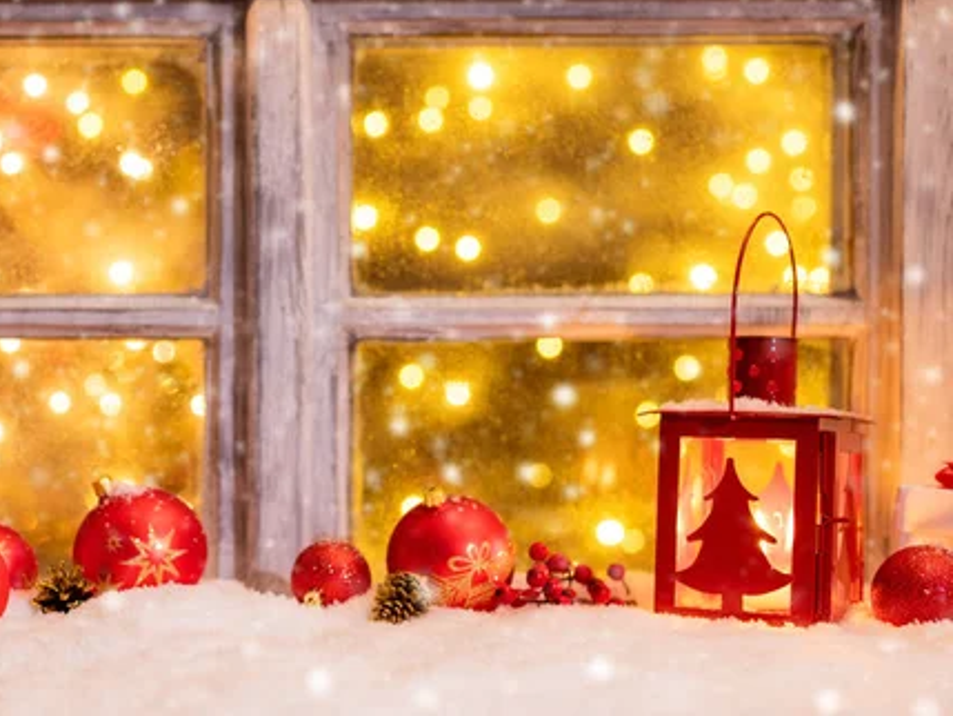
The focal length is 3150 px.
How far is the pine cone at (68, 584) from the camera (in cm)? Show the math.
Edges: (37, 610), (82, 572)
Actual size ≈ 3.8 cm
Size in pixels = √((82 - 37)² + (610 - 572)²) = 59 px
Distance = focal length · actual size / size in pixels = 3150 · 3.8 / 59 = 202.9 cm
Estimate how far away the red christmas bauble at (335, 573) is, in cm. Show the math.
Edges: (290, 572), (371, 572)
Actual size ≈ 5.3 cm
Size in pixels = 371 - 290 = 81 px
Distance = focal length · actual size / size in pixels = 3150 · 5.3 / 81 = 206.1 cm
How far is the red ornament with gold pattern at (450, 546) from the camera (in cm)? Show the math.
Edges: (386, 554), (515, 554)
Actual size ≈ 8.4 cm
Size in pixels = 515 - 386 = 129 px
Distance = focal length · actual size / size in pixels = 3150 · 8.4 / 129 = 205.1 cm
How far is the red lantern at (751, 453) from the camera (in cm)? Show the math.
Edges: (769, 210), (753, 619)
Actual size ≈ 26.2 cm
Size in pixels = √((769 - 753)² + (619 - 210)²) = 409 px
Distance = focal length · actual size / size in pixels = 3150 · 26.2 / 409 = 201.8 cm
